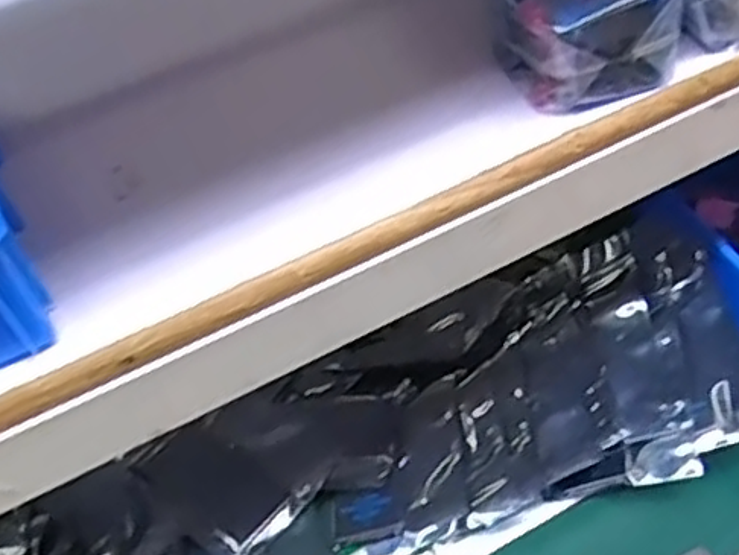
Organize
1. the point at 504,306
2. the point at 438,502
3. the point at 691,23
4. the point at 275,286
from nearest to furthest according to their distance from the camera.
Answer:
the point at 275,286, the point at 691,23, the point at 438,502, the point at 504,306

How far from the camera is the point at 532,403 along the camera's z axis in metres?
0.519

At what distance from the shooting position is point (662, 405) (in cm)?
49.6

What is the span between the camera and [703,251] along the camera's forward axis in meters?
0.555

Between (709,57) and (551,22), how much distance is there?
0.094 m

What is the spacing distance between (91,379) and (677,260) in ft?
1.178

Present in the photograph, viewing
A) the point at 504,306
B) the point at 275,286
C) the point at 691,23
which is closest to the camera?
the point at 275,286

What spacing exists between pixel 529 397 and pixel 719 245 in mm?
152

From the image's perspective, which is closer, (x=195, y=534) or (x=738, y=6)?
(x=738, y=6)

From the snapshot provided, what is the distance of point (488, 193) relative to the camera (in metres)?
0.371

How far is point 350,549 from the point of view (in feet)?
1.683

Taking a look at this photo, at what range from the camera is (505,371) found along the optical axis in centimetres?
53.8

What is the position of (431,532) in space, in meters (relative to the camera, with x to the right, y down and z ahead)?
(0.035, 0.143, 0.503)

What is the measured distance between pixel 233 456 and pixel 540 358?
195 mm

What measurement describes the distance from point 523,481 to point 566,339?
0.095m

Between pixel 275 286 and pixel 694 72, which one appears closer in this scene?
pixel 275 286

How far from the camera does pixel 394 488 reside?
1.727 ft

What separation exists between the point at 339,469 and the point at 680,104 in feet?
0.941

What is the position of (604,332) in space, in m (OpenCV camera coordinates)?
(0.142, 0.033, 0.537)

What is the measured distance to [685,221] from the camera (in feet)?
1.859

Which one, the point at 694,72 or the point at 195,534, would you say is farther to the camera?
the point at 195,534

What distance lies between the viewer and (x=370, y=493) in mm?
529

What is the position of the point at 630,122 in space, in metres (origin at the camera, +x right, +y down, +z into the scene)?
(0.114, -0.067, 0.389)
